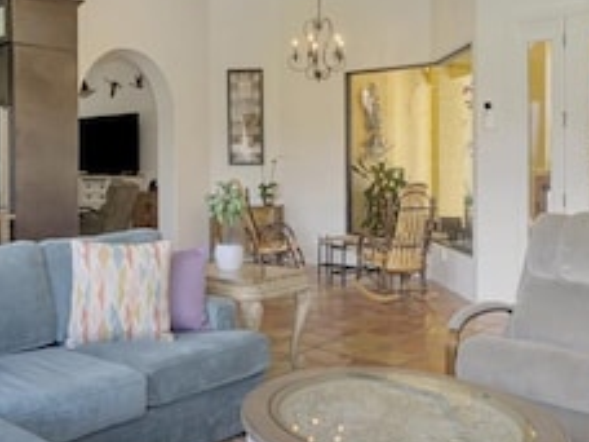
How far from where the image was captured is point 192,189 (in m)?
7.98

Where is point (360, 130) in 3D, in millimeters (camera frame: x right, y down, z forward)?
(704, -1119, 8448)

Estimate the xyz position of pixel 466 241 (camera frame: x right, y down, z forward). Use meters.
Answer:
(1.59, 0.16, 7.26)

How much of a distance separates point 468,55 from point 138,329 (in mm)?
4474

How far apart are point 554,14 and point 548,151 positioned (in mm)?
1067

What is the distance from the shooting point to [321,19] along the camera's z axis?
775 centimetres

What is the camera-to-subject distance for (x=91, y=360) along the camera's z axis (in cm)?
279

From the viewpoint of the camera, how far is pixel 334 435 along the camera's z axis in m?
2.22

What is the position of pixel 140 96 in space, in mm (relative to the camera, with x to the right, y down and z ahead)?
(-2474, -1978, 10441)

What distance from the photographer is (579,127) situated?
5.75 metres

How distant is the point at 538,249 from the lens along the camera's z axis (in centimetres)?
393

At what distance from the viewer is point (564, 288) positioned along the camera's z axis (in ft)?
12.4

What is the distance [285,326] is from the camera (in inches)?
211

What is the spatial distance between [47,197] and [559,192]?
4.35m

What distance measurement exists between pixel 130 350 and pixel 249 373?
0.61 meters

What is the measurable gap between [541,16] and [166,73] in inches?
149

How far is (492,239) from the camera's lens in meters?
6.18

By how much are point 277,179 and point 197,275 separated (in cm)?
512
